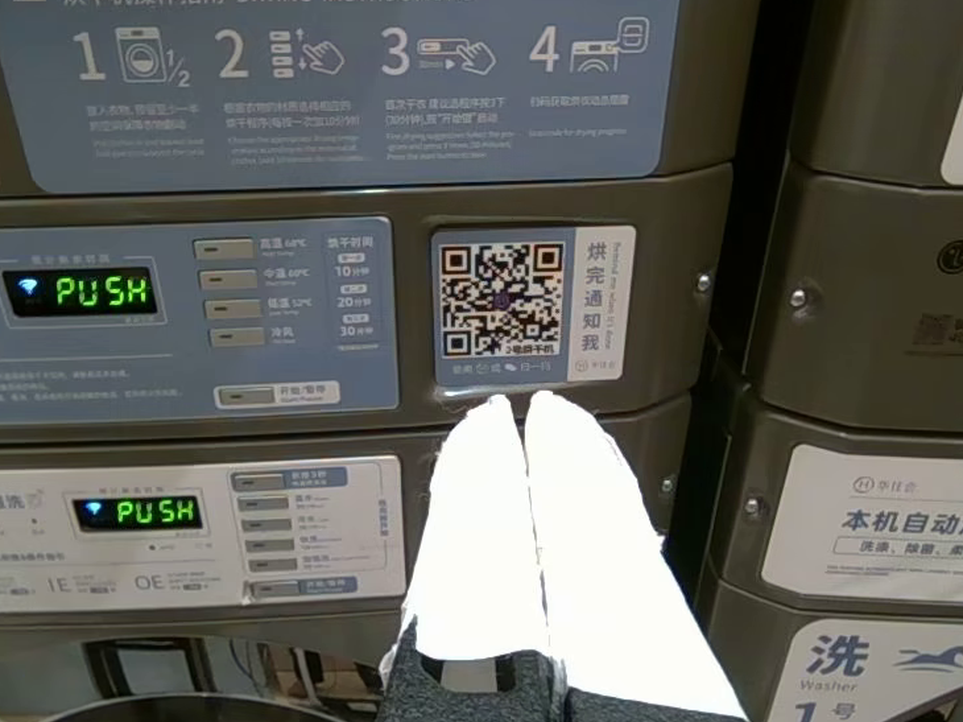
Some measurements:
Should I tell a person facing the camera to turn to their left from the display seen at (x=74, y=292) to find the QR code sticker seen at (x=503, y=279)?
Options: no | yes
Answer: yes
If I nudge the display seen at (x=74, y=292) away from the QR code sticker seen at (x=503, y=279), which way does it travel in the photo, right or left?
Options: left | right
Answer: left
